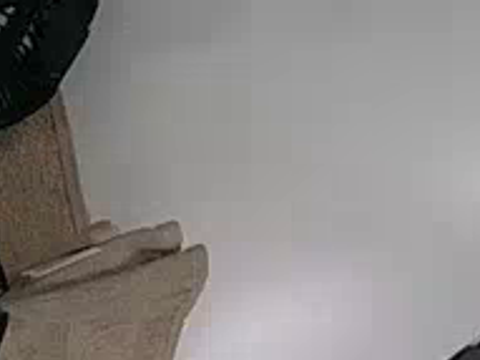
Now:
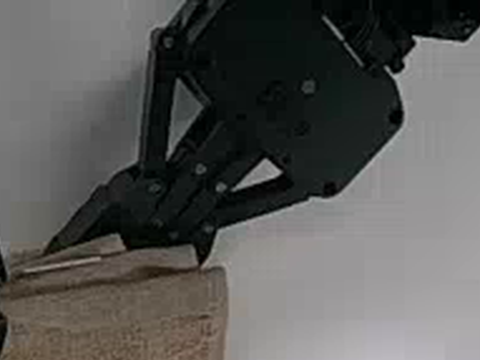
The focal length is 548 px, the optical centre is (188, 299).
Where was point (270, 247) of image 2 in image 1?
[137, 79]
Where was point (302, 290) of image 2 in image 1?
[169, 122]
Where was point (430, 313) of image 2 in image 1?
[287, 154]
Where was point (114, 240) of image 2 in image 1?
moved
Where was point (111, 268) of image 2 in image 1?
moved
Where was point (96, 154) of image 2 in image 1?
out of view
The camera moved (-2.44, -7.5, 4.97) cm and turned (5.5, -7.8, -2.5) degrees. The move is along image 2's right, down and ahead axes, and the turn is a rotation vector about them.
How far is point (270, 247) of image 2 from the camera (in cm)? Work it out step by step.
Same point in image 1: (137, 79)
Lens distortion: small
Without the rotation = (137, 79) rotated by (-5.5, 7.8, 2.5) degrees = (220, 138)
Shift in y = 138 - 247 = -109 px
Pixels from centre = 138 - 299 = -161 px
Depth = (focal length * move down - pixels from centre * move ahead) / shift = (548 * (-7.5) - (-161) * 4.97) / (-109) = (-4110 - (-800.17)) / (-109) = -3309.83 / (-109) = 30.4 cm
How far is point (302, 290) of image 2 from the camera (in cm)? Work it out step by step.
Same point in image 1: (169, 122)
Lens distortion: small
Without the rotation = (169, 122) rotated by (-5.5, 7.8, 2.5) degrees = (250, 179)
Shift in y = 179 - 290 = -111 px
Pixels from centre = 179 - 299 = -120 px
Depth = (focal length * move down - pixels from centre * move ahead) / shift = (548 * (-7.5) - (-120) * 4.97) / (-111) = (-4110 - (-596.4)) / (-111) = -3513.6 / (-111) = 31.7 cm
